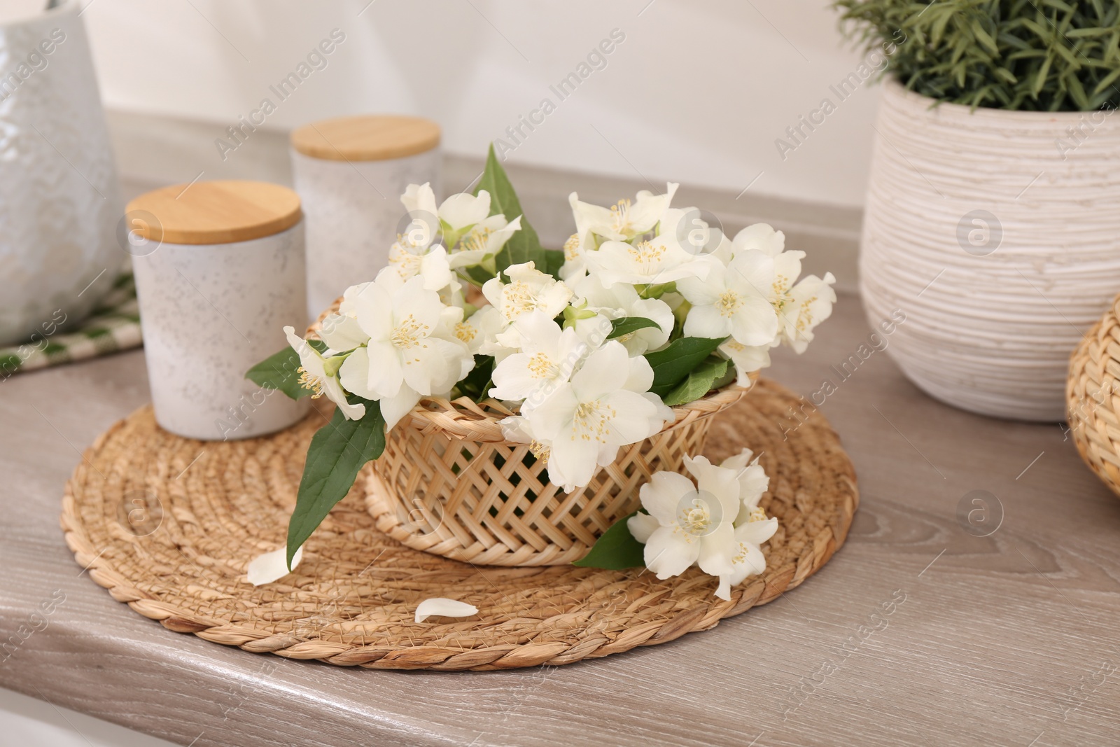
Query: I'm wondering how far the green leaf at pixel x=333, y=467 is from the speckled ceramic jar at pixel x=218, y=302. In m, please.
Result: Taking depth into account, the speckled ceramic jar at pixel x=218, y=302 and the green leaf at pixel x=333, y=467 are 0.170 meters apart.
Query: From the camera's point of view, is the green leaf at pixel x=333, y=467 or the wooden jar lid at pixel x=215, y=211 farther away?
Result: When the wooden jar lid at pixel x=215, y=211 and the green leaf at pixel x=333, y=467 are compared by camera distance, the farther is the wooden jar lid.
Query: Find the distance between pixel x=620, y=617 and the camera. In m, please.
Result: The estimated depth of pixel x=620, y=617 from the camera is 0.691 meters.
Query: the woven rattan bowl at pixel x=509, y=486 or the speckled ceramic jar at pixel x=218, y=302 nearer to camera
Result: In this photo, of the woven rattan bowl at pixel x=509, y=486 and the speckled ceramic jar at pixel x=218, y=302, the one closer to the camera is the woven rattan bowl.
